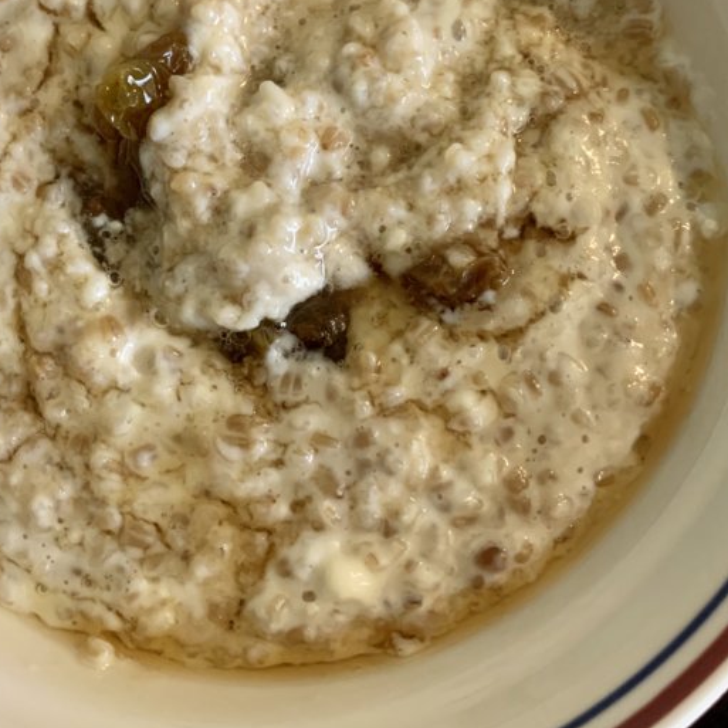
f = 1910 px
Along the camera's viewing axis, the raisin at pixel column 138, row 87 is 26.0 cm out.
